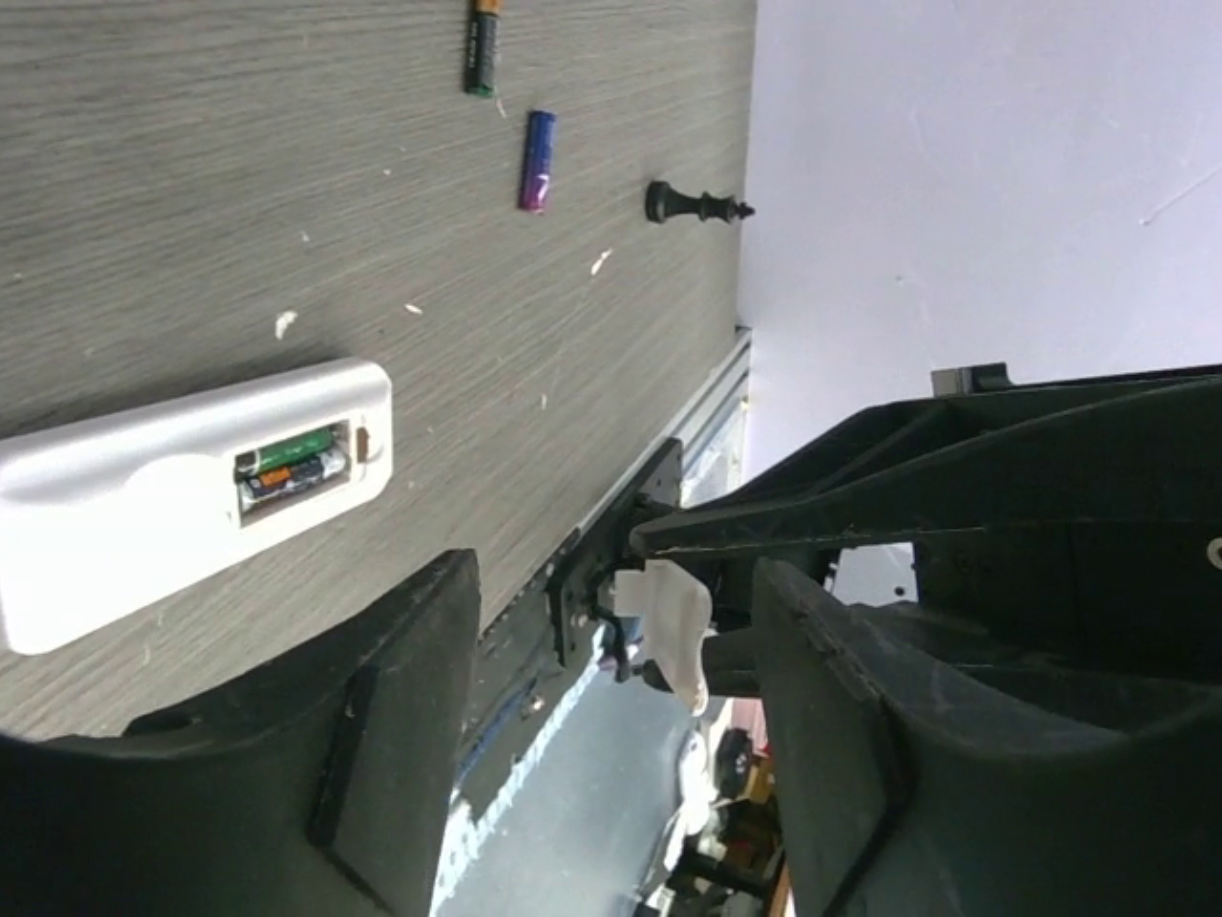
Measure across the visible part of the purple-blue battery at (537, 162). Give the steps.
Real size: about 4.2 cm
Opposite edges: (532, 210), (543, 111)
Size in the image = sqrt((543 - 532)^2 + (210 - 111)^2) = 100 px
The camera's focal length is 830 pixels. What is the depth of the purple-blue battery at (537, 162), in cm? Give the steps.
Depth = focal length * real size / size in the image = 830 * 4.2 / 100 = 34.9 cm
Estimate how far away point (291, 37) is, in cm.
23.5
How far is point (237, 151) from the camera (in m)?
0.226
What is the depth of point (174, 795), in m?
0.048
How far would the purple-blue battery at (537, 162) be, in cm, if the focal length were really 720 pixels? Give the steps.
Depth = focal length * real size / size in the image = 720 * 4.2 / 100 = 30.2 cm
